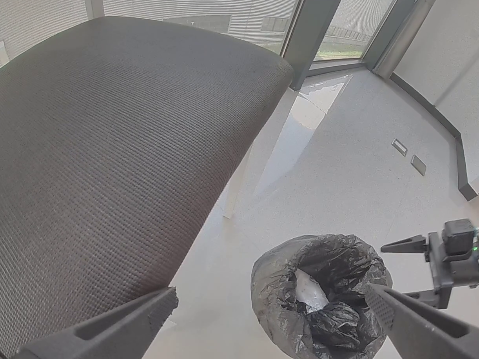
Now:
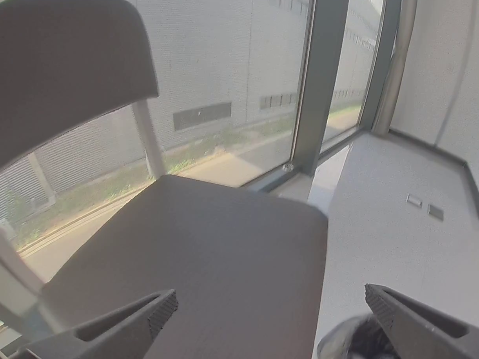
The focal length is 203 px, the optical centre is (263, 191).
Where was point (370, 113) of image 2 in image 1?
[377, 51]
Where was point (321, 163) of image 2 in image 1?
[311, 82]
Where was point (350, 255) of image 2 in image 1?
[319, 177]
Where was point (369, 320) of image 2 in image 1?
[326, 244]
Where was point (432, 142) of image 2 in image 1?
[432, 102]
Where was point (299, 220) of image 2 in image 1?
[247, 59]
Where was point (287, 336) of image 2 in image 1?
[142, 194]
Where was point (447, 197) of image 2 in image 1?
[433, 156]
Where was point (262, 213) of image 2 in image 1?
[195, 44]
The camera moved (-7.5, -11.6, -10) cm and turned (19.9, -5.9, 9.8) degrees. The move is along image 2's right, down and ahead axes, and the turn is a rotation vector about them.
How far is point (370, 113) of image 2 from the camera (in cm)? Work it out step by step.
Match in image 1: (377, 51)
Lens distortion: too large to triangulate
Depth by eye ~ 214.6 cm
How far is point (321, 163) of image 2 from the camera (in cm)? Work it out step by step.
Match in image 1: (311, 82)
Lens distortion: too large to triangulate
Depth by eye ~ 147.8 cm
